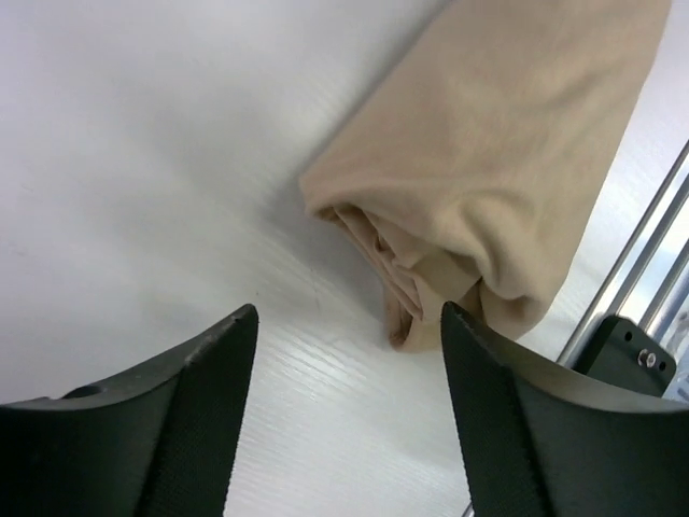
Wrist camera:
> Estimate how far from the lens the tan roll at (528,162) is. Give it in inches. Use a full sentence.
Measured from the camera, the tan roll at (528,162) is 6.4 in away.
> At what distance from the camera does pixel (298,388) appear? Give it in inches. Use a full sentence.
The camera is separated from pixel (298,388) by 8.5 in.
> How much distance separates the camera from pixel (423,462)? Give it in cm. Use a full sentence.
Pixel (423,462) has a depth from the camera of 24.4 cm.
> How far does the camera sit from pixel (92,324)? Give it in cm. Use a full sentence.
The range from the camera to pixel (92,324) is 18.2 cm.
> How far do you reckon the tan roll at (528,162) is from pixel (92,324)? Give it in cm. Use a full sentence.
Between the tan roll at (528,162) and pixel (92,324), the distance is 19.4 cm.
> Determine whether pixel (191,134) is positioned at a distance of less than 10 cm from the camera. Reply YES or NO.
NO
